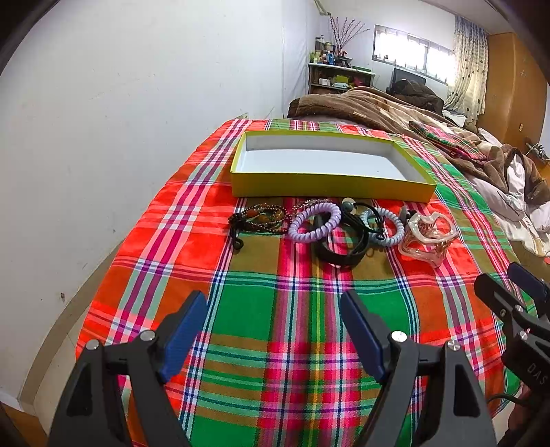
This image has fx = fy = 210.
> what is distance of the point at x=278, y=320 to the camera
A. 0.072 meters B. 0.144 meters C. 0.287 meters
B
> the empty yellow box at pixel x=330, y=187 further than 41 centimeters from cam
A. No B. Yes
A
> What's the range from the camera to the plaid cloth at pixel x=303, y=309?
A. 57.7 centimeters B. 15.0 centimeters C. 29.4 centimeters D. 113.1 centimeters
B
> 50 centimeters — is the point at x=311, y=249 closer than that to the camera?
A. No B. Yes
B
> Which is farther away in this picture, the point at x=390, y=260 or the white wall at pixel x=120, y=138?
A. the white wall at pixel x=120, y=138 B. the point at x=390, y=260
A
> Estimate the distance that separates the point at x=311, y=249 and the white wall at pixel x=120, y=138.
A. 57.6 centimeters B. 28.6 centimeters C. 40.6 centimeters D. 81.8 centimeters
D
